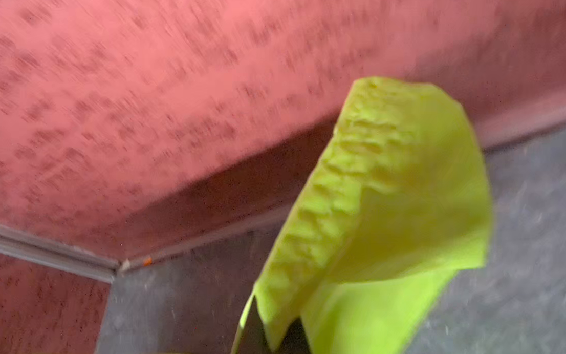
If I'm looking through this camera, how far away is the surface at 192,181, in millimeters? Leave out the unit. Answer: 501
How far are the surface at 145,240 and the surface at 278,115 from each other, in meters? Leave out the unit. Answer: 0.455
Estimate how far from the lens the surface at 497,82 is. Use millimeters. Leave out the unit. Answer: 344
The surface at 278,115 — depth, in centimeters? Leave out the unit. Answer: 37.7
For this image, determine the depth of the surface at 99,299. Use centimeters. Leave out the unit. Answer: 82.6
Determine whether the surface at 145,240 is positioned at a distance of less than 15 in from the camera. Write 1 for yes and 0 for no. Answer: 0
